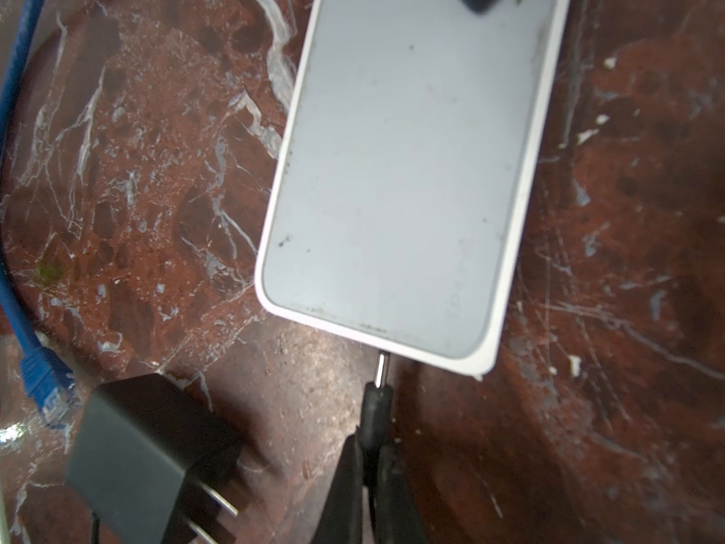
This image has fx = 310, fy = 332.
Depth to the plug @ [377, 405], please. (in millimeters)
85
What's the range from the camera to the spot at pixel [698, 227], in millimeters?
77
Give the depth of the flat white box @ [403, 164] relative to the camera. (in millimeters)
81
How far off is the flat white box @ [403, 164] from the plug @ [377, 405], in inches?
2.4
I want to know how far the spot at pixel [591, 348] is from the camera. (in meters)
0.082
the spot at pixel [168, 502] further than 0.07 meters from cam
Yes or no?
yes
